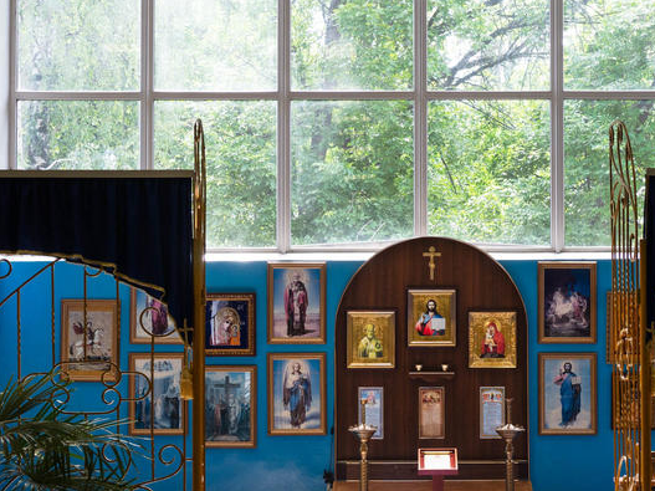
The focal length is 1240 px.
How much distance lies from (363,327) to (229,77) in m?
2.54

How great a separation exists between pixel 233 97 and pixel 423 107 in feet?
5.50

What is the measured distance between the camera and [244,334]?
35.1 ft

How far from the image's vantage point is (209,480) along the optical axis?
34.9 ft

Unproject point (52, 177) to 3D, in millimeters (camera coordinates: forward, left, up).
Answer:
(7149, 1536, 379)

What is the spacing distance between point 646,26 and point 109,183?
224 inches

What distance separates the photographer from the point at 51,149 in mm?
11180

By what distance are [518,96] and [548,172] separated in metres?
0.72

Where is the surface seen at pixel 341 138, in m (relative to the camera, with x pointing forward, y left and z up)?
(11.04, -0.12, 0.94)

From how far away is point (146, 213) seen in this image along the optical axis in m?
7.16

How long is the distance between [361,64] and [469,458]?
11.7 ft

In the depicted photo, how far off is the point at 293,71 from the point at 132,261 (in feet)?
14.2

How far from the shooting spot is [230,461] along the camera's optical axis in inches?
417

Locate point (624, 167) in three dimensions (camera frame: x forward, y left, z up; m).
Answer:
(10.20, -2.47, 0.65)

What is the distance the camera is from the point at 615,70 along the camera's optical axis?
429 inches

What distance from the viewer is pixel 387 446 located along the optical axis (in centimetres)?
1043

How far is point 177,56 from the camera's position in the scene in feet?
36.7

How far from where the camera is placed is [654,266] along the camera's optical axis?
685 centimetres
